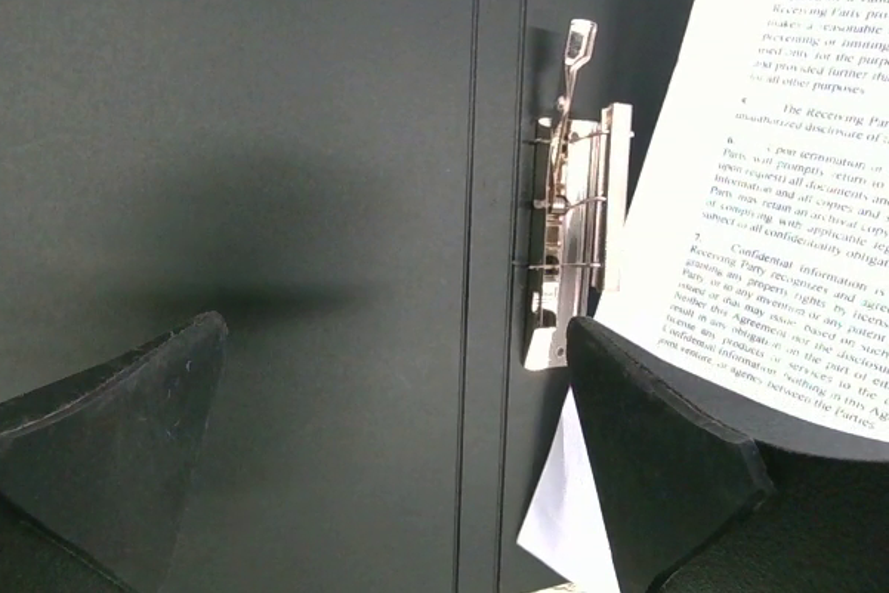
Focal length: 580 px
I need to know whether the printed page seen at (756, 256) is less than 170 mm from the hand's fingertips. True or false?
true
